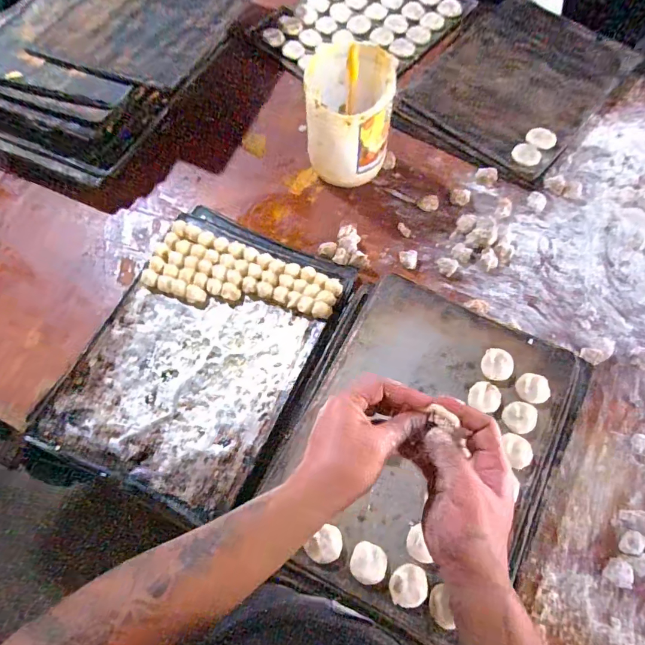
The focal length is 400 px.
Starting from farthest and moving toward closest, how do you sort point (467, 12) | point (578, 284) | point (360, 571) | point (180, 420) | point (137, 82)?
point (467, 12), point (137, 82), point (578, 284), point (180, 420), point (360, 571)

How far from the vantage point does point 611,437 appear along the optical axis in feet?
1.933

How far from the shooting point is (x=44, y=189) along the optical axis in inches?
31.43

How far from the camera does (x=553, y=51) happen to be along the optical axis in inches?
34.70

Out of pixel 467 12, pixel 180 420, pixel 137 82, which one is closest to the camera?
pixel 180 420

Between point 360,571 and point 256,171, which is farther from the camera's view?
point 256,171

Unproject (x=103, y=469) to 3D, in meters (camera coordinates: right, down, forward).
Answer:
(-0.316, 0.215, 0.565)

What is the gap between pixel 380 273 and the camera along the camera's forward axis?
2.340 ft

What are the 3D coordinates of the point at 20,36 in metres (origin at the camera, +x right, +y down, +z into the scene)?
(-0.555, -0.515, 0.828)

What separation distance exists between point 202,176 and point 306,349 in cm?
41.2

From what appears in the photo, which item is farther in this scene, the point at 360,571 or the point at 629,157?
the point at 629,157

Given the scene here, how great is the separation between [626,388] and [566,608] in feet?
1.134

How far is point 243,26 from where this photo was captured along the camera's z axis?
0.900m

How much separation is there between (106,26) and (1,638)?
1.032 meters

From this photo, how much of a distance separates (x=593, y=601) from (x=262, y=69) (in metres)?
1.078

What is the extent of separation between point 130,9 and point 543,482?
116.2cm

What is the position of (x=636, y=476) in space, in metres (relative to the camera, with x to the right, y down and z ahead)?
(0.465, 0.231, 0.560)

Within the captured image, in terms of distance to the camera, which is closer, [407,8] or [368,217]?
[368,217]

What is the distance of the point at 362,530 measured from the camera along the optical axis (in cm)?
52.6

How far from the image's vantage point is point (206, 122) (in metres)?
0.872

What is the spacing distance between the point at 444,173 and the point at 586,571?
71.4cm

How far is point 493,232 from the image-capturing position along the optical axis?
715 mm

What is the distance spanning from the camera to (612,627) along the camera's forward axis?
0.470 metres
